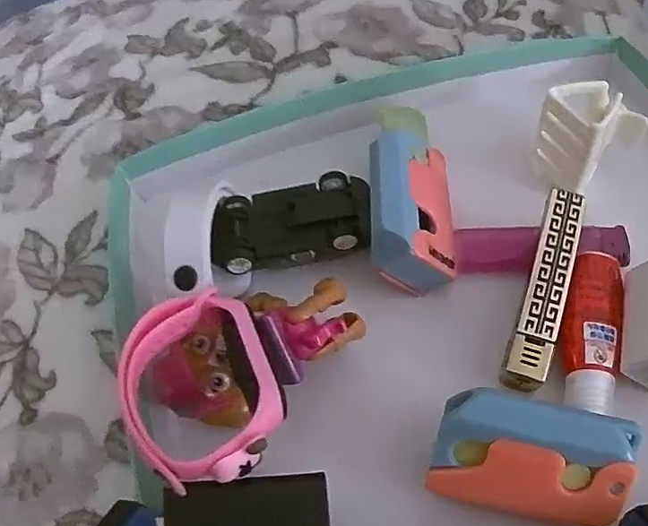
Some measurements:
For the black block at x=247, y=520 versus the white clip at x=579, y=130, closer to the camera is the black block.
From the black toy car at x=297, y=228 to the spot at pixel x=131, y=107 it is 7.2 inches.
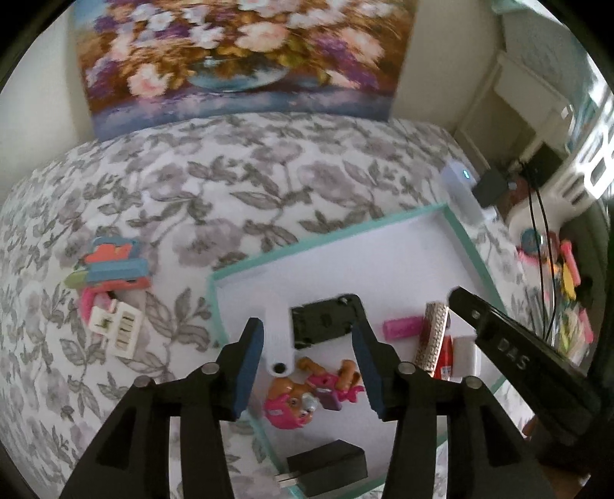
For the spot at pixel x=168, y=232 versus the tray at x=214, y=302, closer to the camera is the tray at x=214, y=302.
From the spot at pixel x=372, y=461 to the tray at x=214, y=302 it is 8.3 inches.
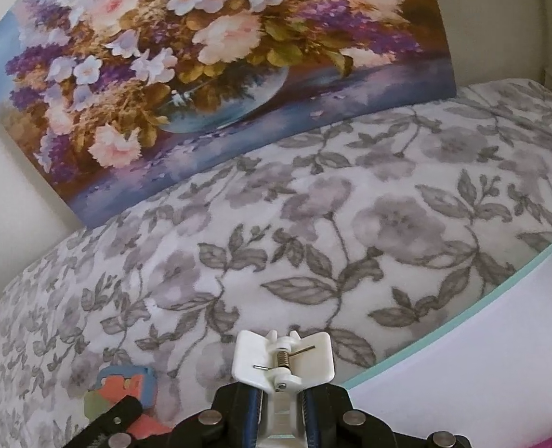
For the spot at pixel x=94, y=148 versus the spot at pixel x=344, y=353, closer to the camera is the spot at pixel x=344, y=353.
From the spot at pixel x=225, y=172 to the spot at pixel x=54, y=322 it is 13.3 inches.
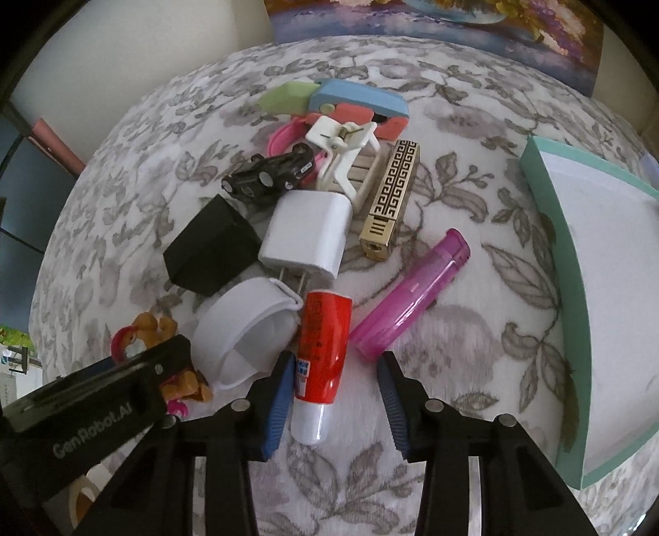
For the spot at pixel x=528, y=179 versus the red tube at x=321, y=351, closer to the camera is the red tube at x=321, y=351.
From the red tube at x=321, y=351 to the spot at pixel x=266, y=389 it is 1.2 inches.
